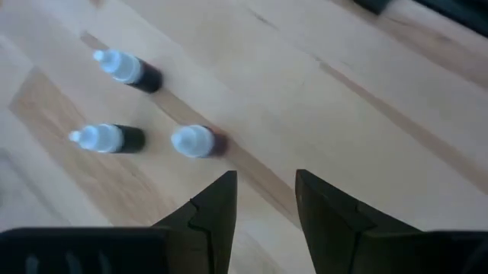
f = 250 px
to line up with the gripper, the small white-capped bottle at (104, 138) should go in the frame to the right.
Seen from the camera, the offset of the tiny white-capped bottle at (131, 71) from the small white-capped bottle at (104, 138) is 1.4 centimeters to the right, 4.1 centimeters up and 0.4 centimeters forward.
